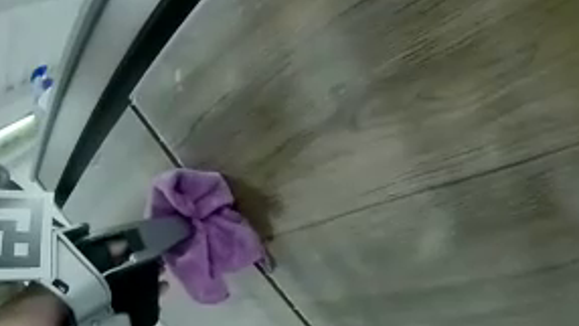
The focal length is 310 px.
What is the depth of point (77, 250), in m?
0.198
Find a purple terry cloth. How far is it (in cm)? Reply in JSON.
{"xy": [221, 243], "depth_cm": 28.8}
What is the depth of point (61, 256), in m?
0.178
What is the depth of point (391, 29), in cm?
15.2
